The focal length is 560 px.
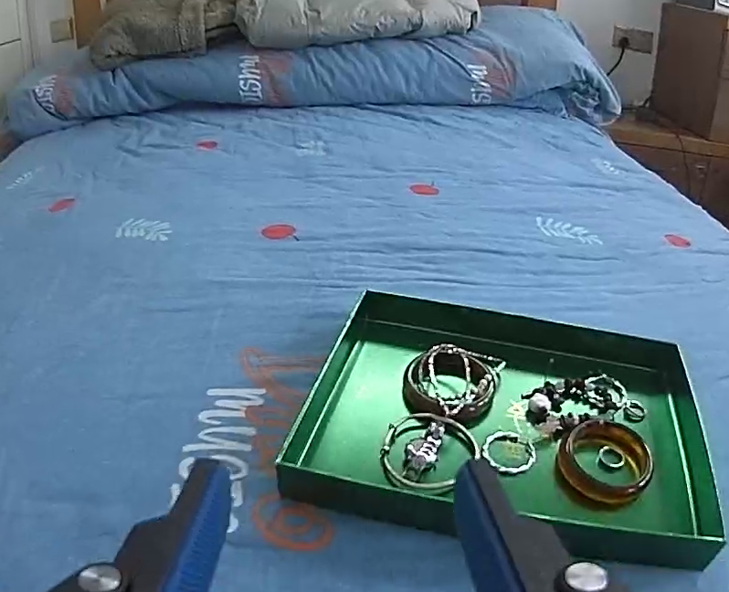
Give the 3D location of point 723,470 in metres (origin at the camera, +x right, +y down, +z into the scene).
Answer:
(0.290, 0.136, 0.367)

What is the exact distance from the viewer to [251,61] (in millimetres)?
1211

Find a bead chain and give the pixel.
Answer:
(450, 378)

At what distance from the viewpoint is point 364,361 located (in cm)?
47.6

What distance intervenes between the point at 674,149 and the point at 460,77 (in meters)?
0.778

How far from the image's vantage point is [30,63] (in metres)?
1.603

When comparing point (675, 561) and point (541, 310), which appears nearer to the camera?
point (675, 561)

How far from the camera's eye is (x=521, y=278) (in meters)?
0.620

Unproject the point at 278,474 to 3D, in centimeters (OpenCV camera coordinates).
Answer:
(-5.4, 11.3, 34.1)

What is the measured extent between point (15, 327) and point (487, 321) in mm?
479

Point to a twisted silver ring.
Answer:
[508,450]

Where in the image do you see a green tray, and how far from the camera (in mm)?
[337, 369], 447 mm

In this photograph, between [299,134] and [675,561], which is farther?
[299,134]

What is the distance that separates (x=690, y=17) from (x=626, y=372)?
1697mm

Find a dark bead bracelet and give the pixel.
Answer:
[579,394]

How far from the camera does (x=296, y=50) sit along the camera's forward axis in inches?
48.32

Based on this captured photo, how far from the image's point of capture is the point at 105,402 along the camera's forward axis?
1.391ft

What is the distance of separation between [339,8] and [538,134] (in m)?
0.538

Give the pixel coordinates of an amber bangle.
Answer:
(606, 462)

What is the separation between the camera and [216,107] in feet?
4.201

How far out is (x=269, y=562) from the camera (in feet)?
1.019

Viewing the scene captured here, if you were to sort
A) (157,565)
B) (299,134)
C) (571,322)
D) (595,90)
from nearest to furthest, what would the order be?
(157,565) → (571,322) → (299,134) → (595,90)

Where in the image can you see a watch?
[423,455]
